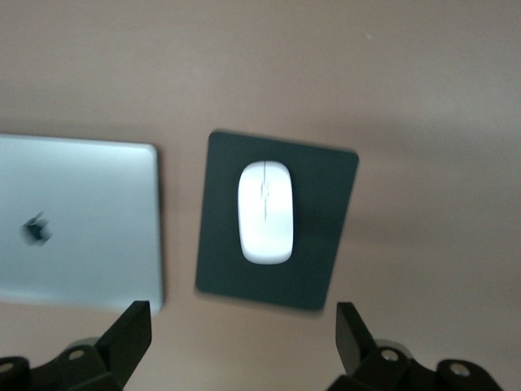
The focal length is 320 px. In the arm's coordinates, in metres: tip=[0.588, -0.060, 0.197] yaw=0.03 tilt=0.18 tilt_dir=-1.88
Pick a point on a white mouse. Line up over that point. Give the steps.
White mouse: pixel (264, 197)
Going straight down, the gripper lands at: (262, 217)
Offset right in the picture ≈ 0.003 m
Offset up in the picture ≈ 0.021 m
Picture right, in the arm's axes = (cos(yaw), sin(yaw)) = (cos(0.03), sin(0.03)) = (1.000, 0.030)
Picture up, in the arm's axes = (-sin(yaw), cos(yaw)) = (-0.030, 1.000)
Move = offset right × picture right + offset up × picture up = 0.003 × (1.000, 0.030) + 0.021 × (-0.030, 1.000) = (0.002, 0.021) m
Target = tip + move = (0.588, -0.060) + (0.002, 0.021) = (0.590, -0.039) m
Distance to move = √(0.002² + 0.021²) = 0.021 m
Lined up already (within 0.02 m)? 0.021 ≥ 0.02, so no
